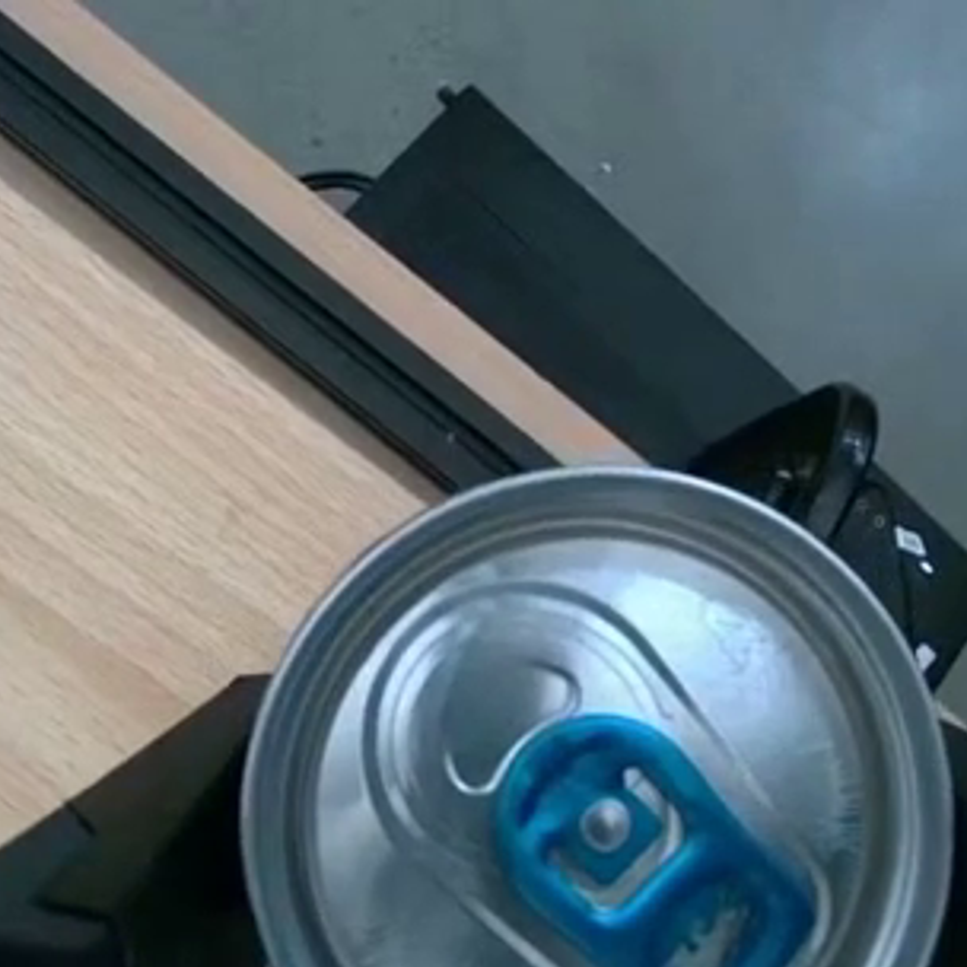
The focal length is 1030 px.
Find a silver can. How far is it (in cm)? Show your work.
Location: (596, 809)
Endpoints: (243, 806), (949, 806)
Size in the image = 949 - 243 = 706 px
Physical size ≈ 5.2 cm
Depth = focal length · physical size / size in the image = 1030 · 5.2 / 706 = 7.6 cm
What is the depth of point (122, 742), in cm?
19.9
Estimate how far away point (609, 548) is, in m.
0.081
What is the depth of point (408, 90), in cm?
110.5
